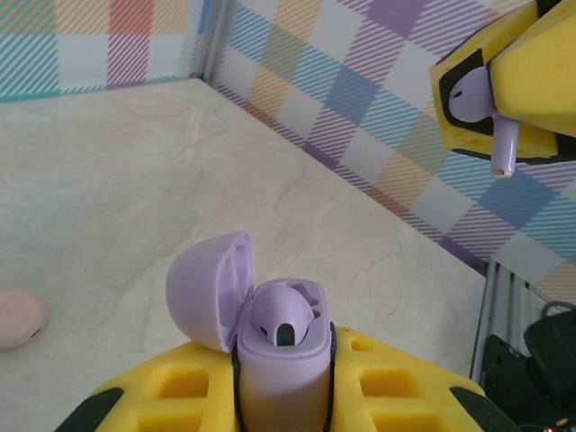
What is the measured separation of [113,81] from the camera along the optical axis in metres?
0.65

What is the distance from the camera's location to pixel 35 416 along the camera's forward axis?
0.26 meters

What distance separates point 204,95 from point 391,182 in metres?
0.42

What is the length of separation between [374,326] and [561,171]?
0.41 m

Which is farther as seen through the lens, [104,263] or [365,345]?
[104,263]

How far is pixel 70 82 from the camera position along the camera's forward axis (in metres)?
0.59

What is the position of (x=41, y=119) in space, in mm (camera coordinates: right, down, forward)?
(-340, -138, 493)

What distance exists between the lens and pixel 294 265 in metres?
0.46

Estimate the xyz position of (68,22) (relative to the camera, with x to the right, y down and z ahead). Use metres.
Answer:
(-0.324, -0.296, 0.530)

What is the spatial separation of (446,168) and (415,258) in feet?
0.64

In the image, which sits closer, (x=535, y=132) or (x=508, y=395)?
(x=535, y=132)

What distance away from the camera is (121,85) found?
26.50 inches

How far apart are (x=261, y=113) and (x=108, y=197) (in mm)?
476

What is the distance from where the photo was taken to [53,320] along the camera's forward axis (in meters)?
0.31

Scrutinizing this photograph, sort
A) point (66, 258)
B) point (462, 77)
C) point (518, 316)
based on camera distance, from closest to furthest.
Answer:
point (462, 77) < point (66, 258) < point (518, 316)

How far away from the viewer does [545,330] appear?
35.7 centimetres

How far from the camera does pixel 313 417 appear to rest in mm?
70

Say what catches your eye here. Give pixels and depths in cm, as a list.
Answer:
- small purple plastic charging case [280,355]: 6.6 cm
- tiny purple stemmed earbud [477,100]: 10.2 cm
